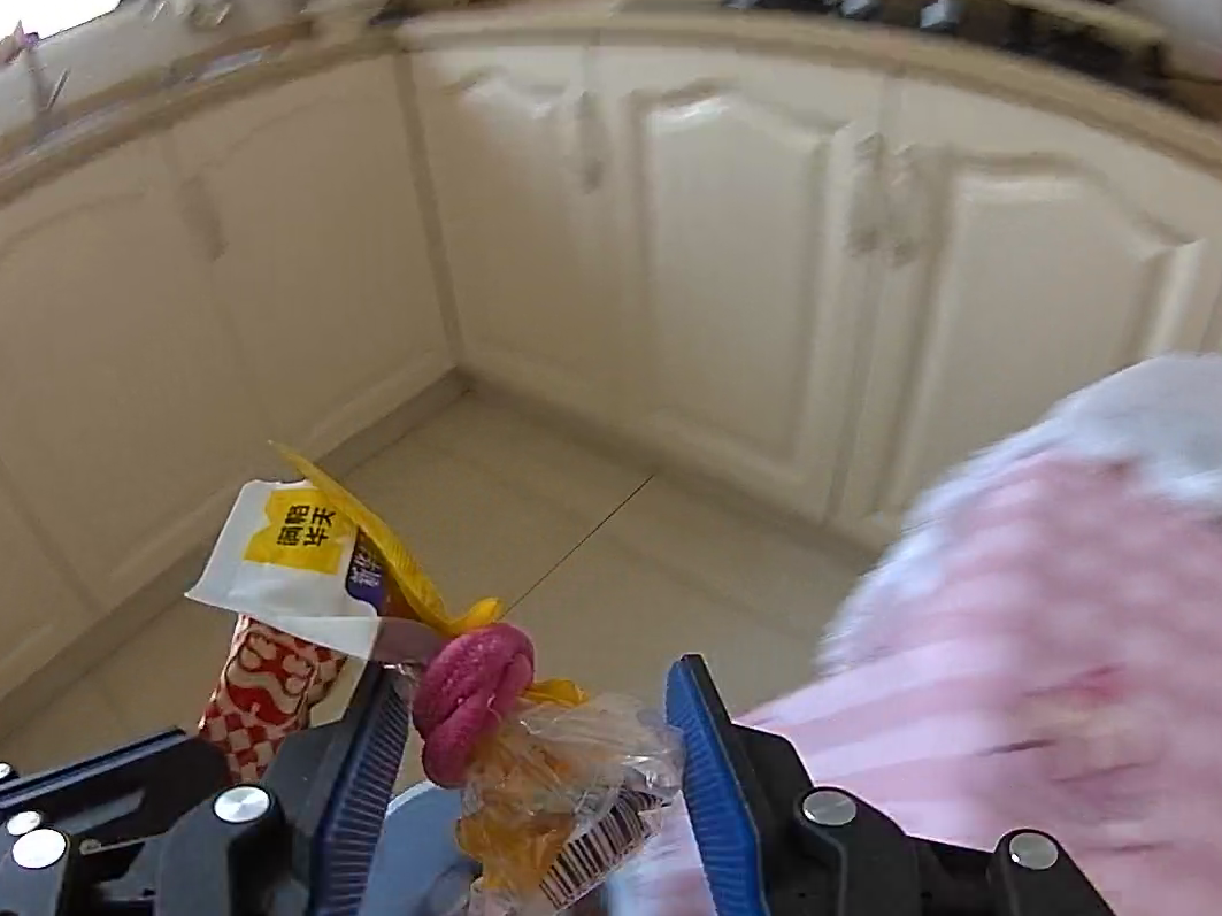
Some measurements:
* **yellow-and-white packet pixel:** (299, 547)
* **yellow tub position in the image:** Not visible
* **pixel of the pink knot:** (471, 697)
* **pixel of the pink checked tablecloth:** (1109, 708)
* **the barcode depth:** 0.10 m
